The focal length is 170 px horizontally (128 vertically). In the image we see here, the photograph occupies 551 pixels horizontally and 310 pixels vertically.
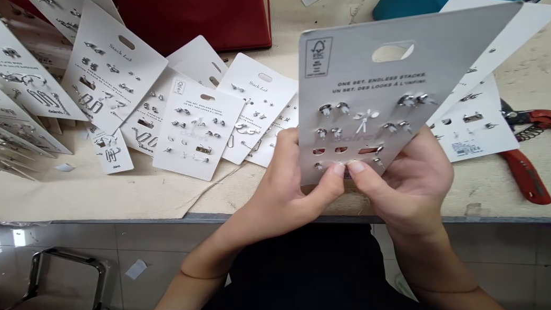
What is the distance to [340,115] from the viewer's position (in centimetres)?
9.0

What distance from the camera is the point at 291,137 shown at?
0.105 meters

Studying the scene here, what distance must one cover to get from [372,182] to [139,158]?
26.4cm

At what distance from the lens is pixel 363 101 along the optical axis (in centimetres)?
8.4

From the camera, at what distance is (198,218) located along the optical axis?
214 mm

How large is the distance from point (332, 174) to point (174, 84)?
0.181m

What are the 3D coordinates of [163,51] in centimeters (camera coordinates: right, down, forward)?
(-11.5, -14.0, 17.2)

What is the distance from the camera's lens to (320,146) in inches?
4.37

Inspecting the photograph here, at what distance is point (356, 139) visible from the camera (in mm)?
107

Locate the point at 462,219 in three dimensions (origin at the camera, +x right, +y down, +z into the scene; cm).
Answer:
(21.9, 10.1, 19.6)

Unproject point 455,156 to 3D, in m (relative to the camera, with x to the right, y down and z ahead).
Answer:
(0.184, 0.002, 0.175)

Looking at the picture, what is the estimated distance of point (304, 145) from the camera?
109 mm

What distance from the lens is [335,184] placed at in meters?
0.117

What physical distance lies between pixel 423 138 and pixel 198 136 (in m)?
0.193

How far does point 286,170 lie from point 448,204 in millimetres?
222

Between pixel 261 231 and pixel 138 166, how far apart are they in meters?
0.200

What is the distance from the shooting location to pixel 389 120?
0.094 metres
